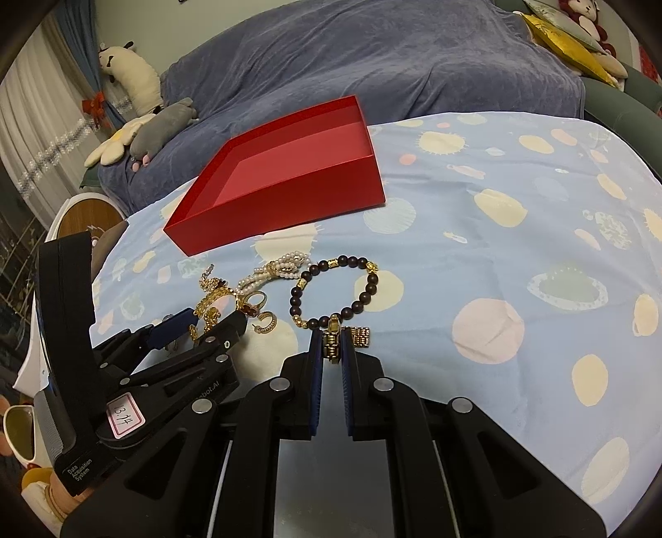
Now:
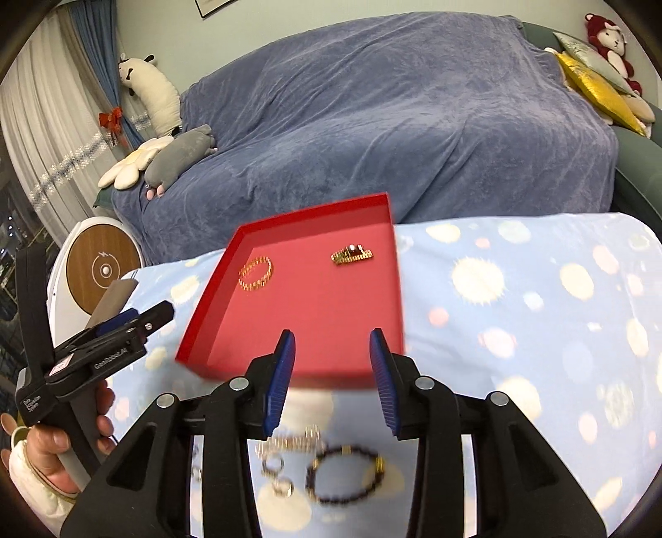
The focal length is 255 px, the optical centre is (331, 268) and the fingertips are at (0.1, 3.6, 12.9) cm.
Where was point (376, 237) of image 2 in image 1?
[350, 130]
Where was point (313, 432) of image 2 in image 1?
[297, 256]
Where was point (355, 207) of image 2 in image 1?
[328, 110]
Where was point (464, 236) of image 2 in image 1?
[427, 123]
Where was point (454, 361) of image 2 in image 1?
[427, 182]
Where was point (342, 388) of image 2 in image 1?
[324, 212]
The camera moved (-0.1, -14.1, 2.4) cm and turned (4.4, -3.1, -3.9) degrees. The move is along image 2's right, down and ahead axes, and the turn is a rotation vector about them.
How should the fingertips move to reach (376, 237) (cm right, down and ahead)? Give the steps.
Same point in image 1: (350, 130)
Lens distortion: too large to triangulate
Depth ≈ 34.3 cm
Right of the camera = (x - centre x) × depth / focal length = (376 - 331) × 34.3 / 255 = 6.1 cm
Down from the camera = (y - centre y) × depth / focal length = (237 - 268) × 34.3 / 255 = -4.2 cm
Offset = (right, down, depth) - fingertips = (6.1, -4.2, 34.3) - (0.1, 3.6, 12.9) = (6.0, -7.8, 21.4) cm
Between the fingers? no
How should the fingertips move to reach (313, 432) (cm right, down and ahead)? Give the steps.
Same point in image 1: (297, 256)
Lens distortion: too large to triangulate
Depth ≈ 19.3 cm
Right of the camera ≈ -1.6 cm
Down from the camera ≈ 14.6 cm
Offset = (right, down, depth) - fingertips = (-1.6, 14.6, 19.3) - (0.1, 3.6, 12.9) = (-1.7, 11.0, 6.4) cm
Between the fingers? no
